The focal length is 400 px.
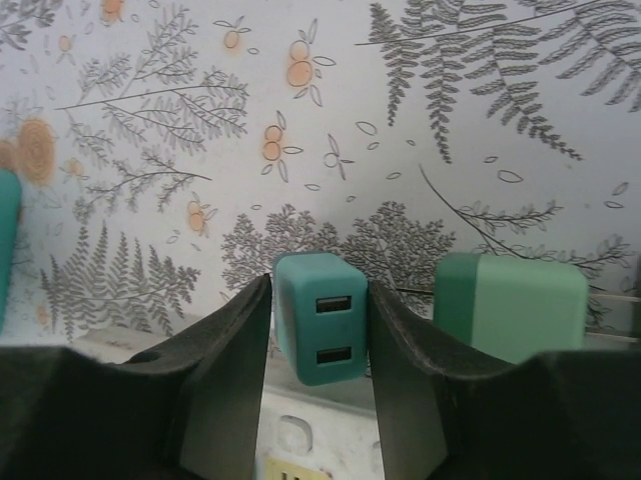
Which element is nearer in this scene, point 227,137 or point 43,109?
point 227,137

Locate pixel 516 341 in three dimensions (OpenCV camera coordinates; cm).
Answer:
(6.2, 3.3, 12.5)

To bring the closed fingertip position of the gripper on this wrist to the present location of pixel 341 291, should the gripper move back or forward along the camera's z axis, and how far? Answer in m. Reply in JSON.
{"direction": "back", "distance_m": 0.020}

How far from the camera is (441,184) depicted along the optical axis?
15.5cm

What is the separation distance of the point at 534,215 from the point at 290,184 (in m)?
0.103

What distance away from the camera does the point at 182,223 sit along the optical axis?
0.721 ft

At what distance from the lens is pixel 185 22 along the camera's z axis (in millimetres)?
201

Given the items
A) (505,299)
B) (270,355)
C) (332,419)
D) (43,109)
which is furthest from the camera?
(43,109)

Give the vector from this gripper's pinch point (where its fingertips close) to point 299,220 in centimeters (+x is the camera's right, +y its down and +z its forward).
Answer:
(-0.9, -2.8, 3.7)

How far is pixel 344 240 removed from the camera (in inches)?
6.98

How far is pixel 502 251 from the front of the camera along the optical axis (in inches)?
5.85

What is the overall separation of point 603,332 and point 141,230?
0.233 m

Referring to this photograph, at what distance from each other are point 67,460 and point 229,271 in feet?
0.571

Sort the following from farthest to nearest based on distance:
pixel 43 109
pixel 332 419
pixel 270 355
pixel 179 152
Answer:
pixel 43 109, pixel 179 152, pixel 270 355, pixel 332 419

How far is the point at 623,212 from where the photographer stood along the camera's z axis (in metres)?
0.131

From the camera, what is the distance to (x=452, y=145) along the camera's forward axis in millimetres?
152

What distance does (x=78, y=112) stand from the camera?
0.813 ft

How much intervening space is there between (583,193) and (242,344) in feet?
0.405

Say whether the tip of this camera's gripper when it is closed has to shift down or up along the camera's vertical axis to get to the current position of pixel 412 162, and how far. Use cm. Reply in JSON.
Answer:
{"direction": "up", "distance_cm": 5.0}

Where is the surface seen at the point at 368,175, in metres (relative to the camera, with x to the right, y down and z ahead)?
(0.019, -0.027, 0.168)

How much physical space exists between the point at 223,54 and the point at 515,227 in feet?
0.512

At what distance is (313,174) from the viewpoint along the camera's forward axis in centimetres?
18.0

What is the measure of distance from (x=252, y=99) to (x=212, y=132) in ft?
0.096

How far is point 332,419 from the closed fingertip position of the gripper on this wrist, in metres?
0.053

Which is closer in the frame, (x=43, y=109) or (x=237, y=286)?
(x=237, y=286)

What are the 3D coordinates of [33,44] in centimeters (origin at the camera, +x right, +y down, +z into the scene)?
(-19.2, -12.9, 25.9)

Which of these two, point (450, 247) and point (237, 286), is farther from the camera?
point (237, 286)
